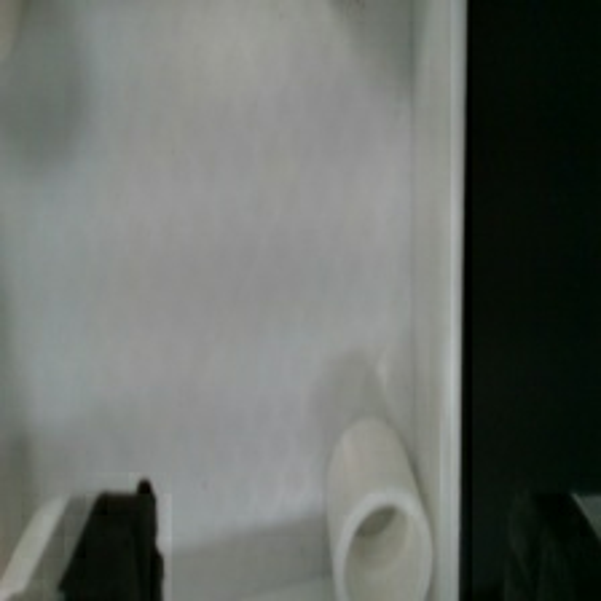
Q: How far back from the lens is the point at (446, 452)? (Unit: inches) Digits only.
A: 5.8
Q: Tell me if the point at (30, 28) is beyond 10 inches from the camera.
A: no
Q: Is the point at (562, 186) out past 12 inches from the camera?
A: no
